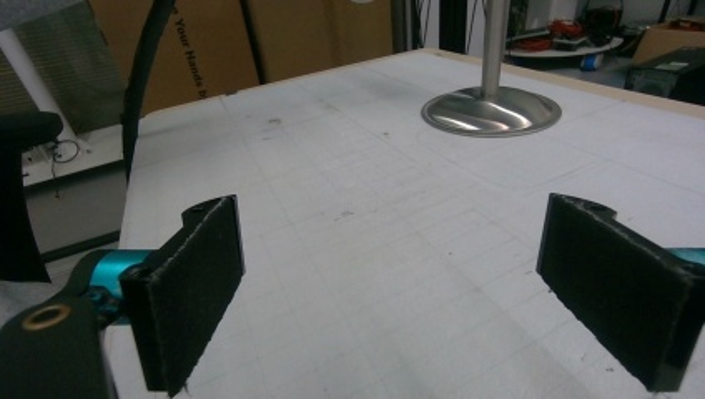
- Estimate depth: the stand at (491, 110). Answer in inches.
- 15.0 inches
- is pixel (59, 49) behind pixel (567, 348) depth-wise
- Yes
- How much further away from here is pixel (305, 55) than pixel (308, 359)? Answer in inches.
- 52.1 inches
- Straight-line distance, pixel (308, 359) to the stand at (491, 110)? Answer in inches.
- 12.5 inches
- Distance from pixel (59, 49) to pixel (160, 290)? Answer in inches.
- 107.1 inches
